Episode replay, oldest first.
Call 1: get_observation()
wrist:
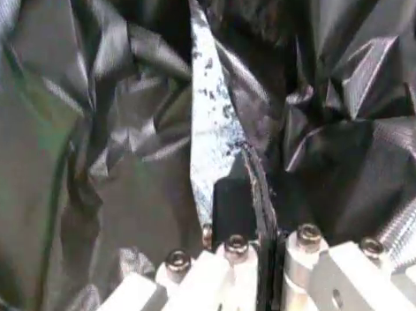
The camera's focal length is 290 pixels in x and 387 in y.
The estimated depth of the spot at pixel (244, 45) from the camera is 17 cm.
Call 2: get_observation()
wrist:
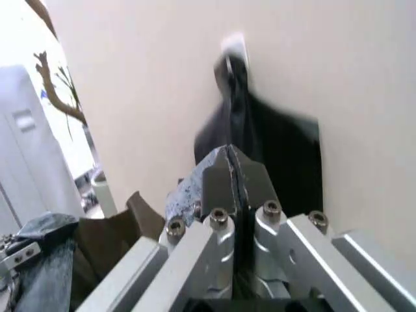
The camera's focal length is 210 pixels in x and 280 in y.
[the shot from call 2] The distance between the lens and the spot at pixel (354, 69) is 35 cm.
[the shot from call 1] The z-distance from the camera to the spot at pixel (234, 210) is 11 cm.
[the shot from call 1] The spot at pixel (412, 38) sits 16 cm from the camera.
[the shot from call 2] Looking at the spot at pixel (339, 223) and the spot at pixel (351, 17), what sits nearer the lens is the spot at pixel (351, 17).
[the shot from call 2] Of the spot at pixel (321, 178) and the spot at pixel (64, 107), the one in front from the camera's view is the spot at pixel (321, 178).
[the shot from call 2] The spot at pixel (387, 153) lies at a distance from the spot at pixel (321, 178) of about 11 cm.
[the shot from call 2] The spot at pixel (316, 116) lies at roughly 39 cm from the camera.
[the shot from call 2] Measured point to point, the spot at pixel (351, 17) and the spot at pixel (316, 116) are 13 cm apart.
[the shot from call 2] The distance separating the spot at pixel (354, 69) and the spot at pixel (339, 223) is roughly 23 cm.
